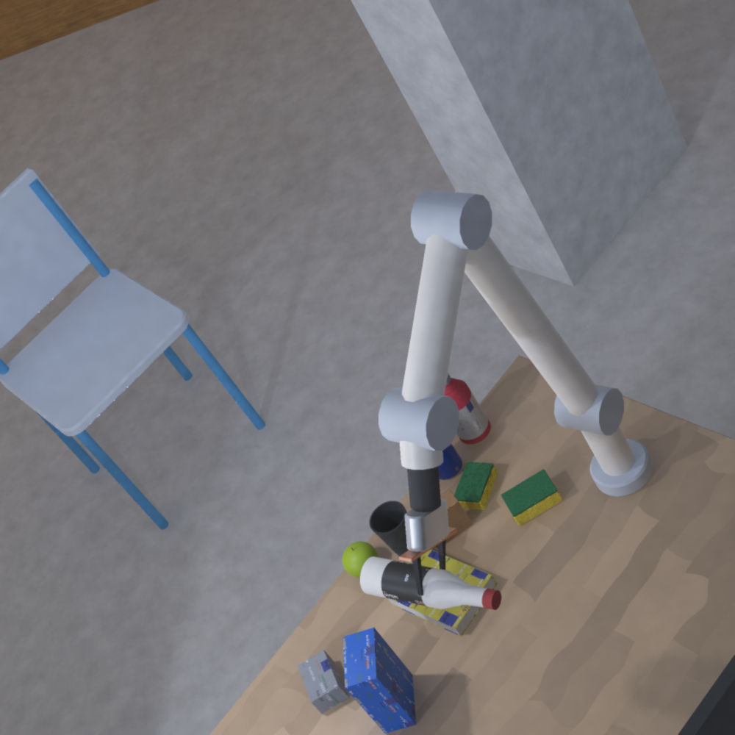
Input: How far away from the viewer does the point at (577, 569) sit, in metres?
Output: 2.80m.
Input: The box at pixel (378, 680): more than 2m from the lens or not? (yes/no)
Output: Yes.
Input: I'd like the distance from the camera to the cup at pixel (390, 525). In metres, please.
Output: 2.98m.
Input: Compute the norm of the vector from the cup at pixel (390, 525) to the bottle at pixel (434, 586). In metres, please.
Output: 0.55m.
Input: Which is the closer of the two, the point at (562, 149) or the point at (568, 359)?
Output: The point at (568, 359).
